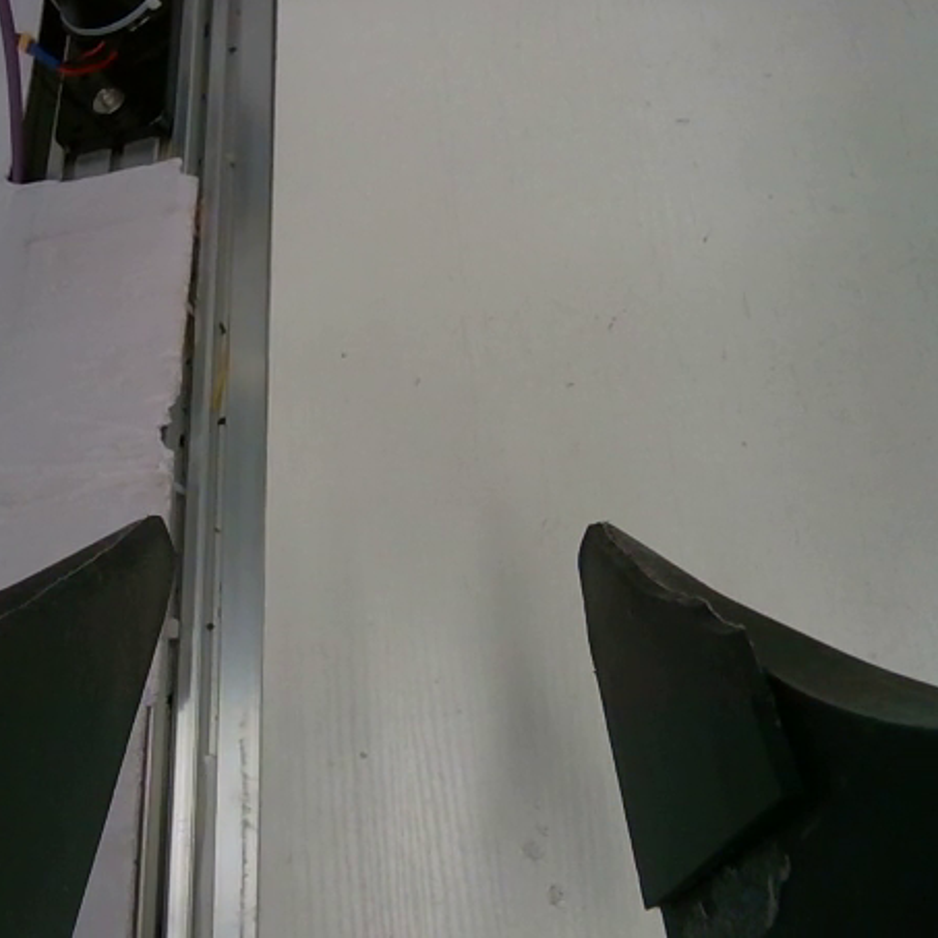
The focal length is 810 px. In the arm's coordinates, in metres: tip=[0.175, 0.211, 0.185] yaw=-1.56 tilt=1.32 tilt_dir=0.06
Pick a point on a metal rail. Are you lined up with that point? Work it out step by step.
Metal rail: pixel (226, 359)
Going straight down, the gripper lands at: (480, 684)
Gap right in the picture ≈ -0.119 m
Gap up in the picture ≈ 0.157 m
Picture right, in the arm's axes = (cos(yaw), sin(yaw)) = (cos(-1.56), sin(-1.56)) = (0.011, -1.000)
Picture up, in the arm's axes = (-sin(yaw), cos(yaw)) = (1.000, 0.011)
Move = gap right × picture right + gap up × picture up = -0.119 × (0.011, -1.000) + 0.157 × (1.000, 0.011) = (0.156, 0.121) m
New position = tip + move = (0.175, 0.211) + (0.156, 0.121) = (0.331, 0.332) m
Length of the move = √(0.156² + 0.121²) = 0.197 m
Lined up (within 0.02 m)? 0.197 ≥ 0.02, so no
